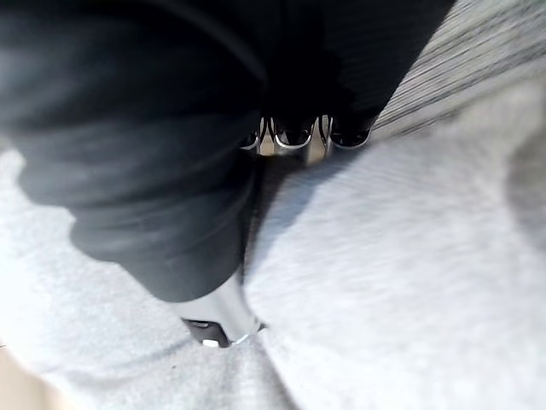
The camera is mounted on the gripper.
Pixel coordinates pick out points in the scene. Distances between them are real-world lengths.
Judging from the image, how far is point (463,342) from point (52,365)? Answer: Approx. 14.1 centimetres.
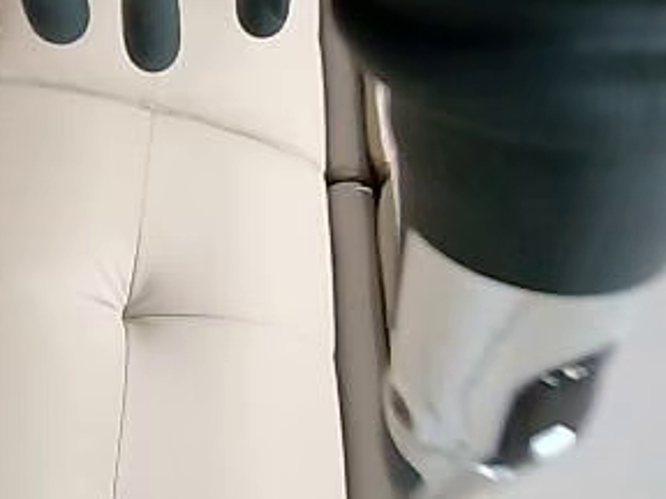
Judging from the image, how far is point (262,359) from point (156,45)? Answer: Approx. 46.2 centimetres.
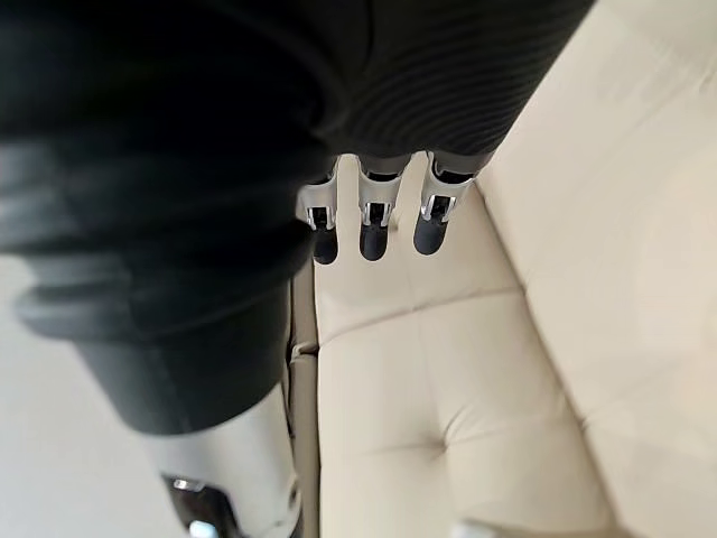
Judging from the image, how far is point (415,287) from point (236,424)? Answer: Approx. 61.2 centimetres.
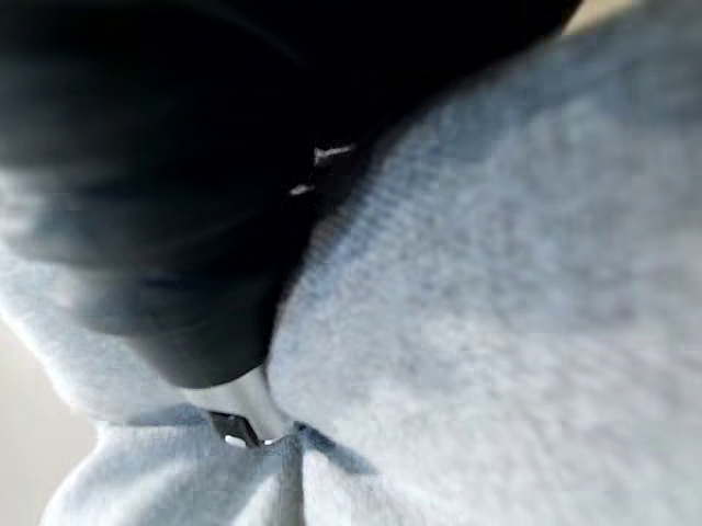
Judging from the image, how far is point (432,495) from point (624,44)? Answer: Approx. 8.0 centimetres.
